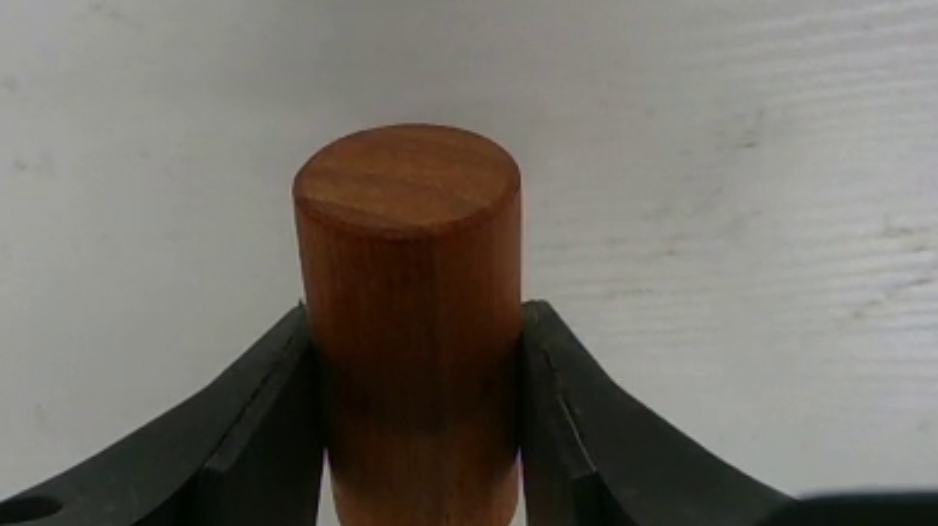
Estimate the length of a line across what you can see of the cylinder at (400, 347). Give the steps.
Real size ≈ 2.6 cm
Edge pixels: (317, 347), (517, 347)
Apparent size = 517 - 317 = 200 px
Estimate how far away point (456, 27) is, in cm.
19.5
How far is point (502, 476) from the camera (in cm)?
13.8
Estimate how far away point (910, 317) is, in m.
0.199
